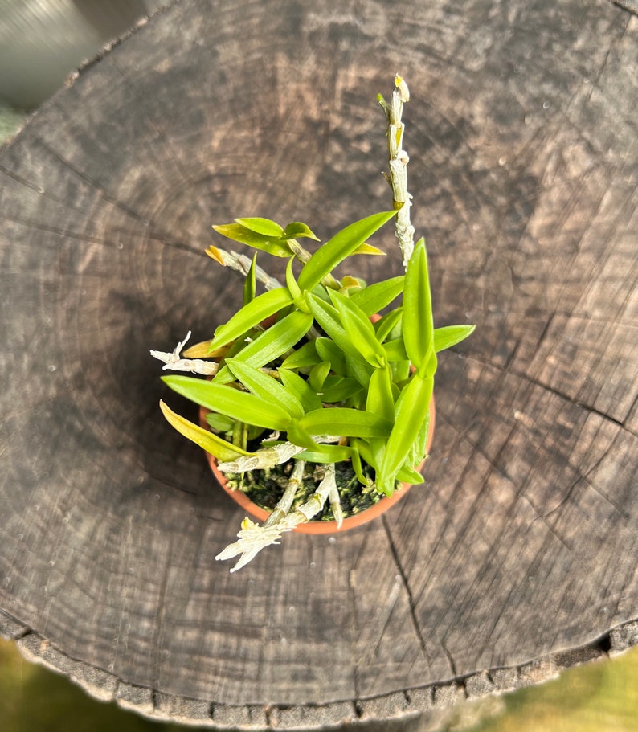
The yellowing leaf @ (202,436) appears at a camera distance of 0.269 m.
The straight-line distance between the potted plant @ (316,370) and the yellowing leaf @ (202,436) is 0.042 m.
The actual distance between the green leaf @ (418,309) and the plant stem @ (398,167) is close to 0.040 m.
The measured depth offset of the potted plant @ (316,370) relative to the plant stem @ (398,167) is 0.041 m.
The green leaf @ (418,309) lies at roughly 0.235 m from the camera.
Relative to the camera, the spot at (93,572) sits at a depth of 0.344 m.
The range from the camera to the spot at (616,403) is 0.345 m.
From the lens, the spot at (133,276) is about 0.347 m away.
